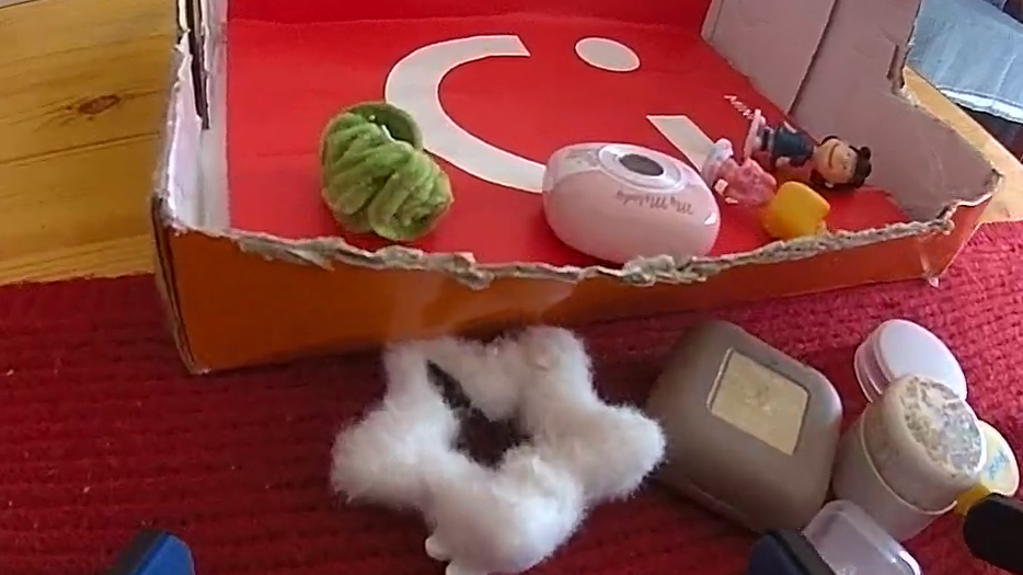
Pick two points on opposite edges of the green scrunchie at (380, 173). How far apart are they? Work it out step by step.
True size ≈ 3.1 cm
Opposite edges: (325, 205), (427, 147)
Size in the image = √((427 − 325)² + (205 − 147)²) = 117 px
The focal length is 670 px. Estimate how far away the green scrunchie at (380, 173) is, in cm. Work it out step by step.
Distance = focal length × true size / size in the image = 670 × 3.1 / 117 = 17.8 cm
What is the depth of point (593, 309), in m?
0.160
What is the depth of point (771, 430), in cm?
13.9
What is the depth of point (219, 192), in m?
0.188
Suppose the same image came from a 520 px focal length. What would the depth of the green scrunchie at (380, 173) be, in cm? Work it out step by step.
Distance = focal length × true size / size in the image = 520 × 3.1 / 117 = 13.8 cm
